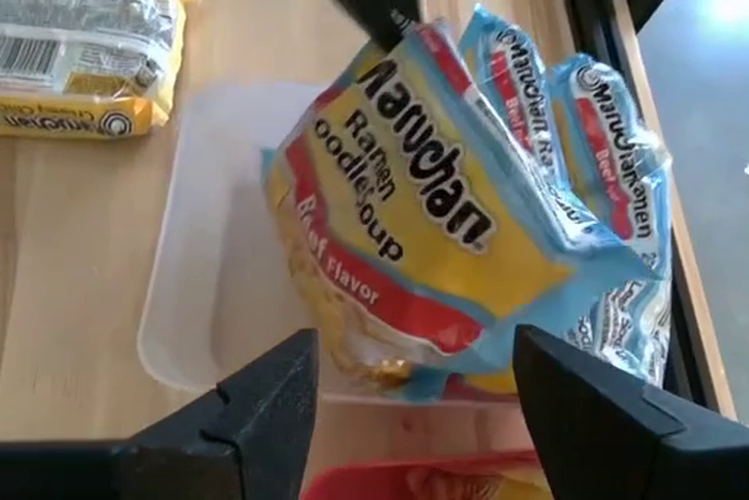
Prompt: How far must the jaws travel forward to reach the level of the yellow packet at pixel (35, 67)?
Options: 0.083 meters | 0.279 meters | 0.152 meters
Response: 0.152 meters

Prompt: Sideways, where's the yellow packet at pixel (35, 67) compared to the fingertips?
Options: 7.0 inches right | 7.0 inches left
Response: 7.0 inches left

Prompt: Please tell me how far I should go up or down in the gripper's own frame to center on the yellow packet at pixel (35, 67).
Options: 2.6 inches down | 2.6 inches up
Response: 2.6 inches up

